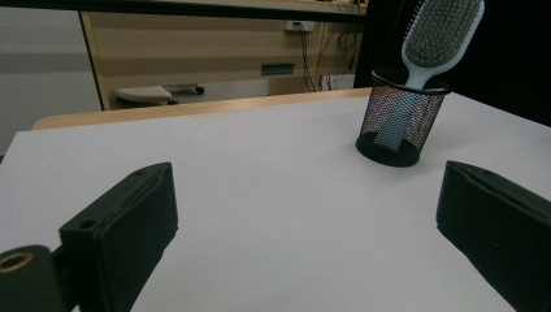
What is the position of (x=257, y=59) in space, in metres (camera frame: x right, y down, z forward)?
(-0.098, -0.527, 1.532)

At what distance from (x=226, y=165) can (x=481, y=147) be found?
37.4 centimetres

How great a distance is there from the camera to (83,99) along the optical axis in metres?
1.209

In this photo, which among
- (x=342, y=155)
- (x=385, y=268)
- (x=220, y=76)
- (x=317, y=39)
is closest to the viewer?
(x=385, y=268)

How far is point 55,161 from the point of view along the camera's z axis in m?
0.291

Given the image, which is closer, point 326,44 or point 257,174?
point 257,174

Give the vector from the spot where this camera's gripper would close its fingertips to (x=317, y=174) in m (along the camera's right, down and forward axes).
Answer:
(0.037, 0.014, 0.202)

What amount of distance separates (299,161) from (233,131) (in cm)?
10.7

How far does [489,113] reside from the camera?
1.810 feet

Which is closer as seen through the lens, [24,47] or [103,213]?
[103,213]

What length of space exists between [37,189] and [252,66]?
1.396 metres

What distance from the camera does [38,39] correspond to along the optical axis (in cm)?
103.8

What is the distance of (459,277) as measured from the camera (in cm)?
21.4

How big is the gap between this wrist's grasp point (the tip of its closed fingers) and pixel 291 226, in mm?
141

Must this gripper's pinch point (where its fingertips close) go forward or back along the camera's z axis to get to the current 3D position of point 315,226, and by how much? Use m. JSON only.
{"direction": "forward", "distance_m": 0.132}

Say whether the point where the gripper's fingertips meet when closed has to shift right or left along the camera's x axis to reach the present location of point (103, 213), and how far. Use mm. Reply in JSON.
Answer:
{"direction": "left", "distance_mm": 48}

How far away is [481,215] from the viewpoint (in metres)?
0.077

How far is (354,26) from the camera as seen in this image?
1.654m

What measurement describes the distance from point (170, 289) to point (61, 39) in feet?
4.205

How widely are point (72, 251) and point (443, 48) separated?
38.7 cm

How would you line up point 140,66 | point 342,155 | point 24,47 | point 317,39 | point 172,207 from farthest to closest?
point 317,39, point 140,66, point 24,47, point 342,155, point 172,207

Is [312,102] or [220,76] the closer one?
[312,102]

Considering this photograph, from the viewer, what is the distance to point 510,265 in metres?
0.069

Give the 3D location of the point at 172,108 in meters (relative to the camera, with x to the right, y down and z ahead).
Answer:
(-0.176, -0.081, 0.478)

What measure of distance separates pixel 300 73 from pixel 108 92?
102.3 cm

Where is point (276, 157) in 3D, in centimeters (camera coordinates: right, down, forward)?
(0.0, 0.2, 33.9)

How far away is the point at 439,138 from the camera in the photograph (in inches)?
16.89
